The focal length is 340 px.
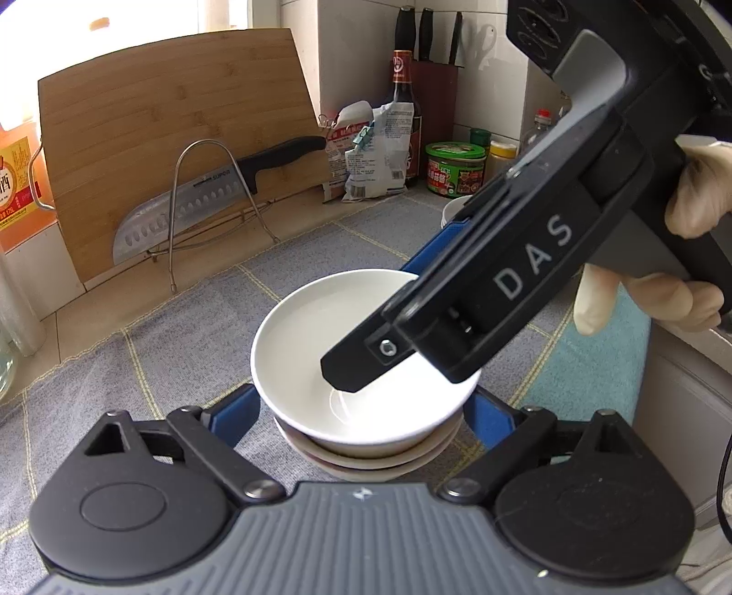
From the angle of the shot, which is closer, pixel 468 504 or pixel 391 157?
pixel 468 504

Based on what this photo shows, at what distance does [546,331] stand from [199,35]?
52.3 centimetres

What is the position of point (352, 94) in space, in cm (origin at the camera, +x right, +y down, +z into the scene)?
(-1.7, -37.3, 51.4)

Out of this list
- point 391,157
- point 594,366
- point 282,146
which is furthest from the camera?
point 391,157

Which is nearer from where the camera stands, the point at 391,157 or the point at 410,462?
the point at 410,462

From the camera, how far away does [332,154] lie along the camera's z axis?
0.493 metres

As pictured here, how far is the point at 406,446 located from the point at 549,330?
230mm

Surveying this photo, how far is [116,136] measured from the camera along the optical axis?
0.847 ft

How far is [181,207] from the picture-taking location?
0.320m

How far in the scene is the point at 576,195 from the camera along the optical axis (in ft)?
0.183

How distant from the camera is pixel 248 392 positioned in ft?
0.420

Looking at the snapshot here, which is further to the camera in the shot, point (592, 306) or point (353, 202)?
point (353, 202)

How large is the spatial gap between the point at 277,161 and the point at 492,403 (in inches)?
14.58

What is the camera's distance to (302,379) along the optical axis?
17.5 cm

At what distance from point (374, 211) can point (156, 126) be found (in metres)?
0.319

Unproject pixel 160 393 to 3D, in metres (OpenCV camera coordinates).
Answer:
(-0.163, 0.070, 0.234)

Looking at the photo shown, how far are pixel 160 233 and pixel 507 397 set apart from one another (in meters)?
0.367

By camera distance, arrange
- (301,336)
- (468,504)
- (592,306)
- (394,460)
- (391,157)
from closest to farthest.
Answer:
(468,504)
(592,306)
(394,460)
(301,336)
(391,157)

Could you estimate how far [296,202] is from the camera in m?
0.517

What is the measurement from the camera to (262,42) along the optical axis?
341 mm

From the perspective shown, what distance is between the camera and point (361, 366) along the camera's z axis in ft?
0.365

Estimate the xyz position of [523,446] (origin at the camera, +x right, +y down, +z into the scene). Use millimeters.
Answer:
(41, 36, 75)

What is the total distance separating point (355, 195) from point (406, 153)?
108mm
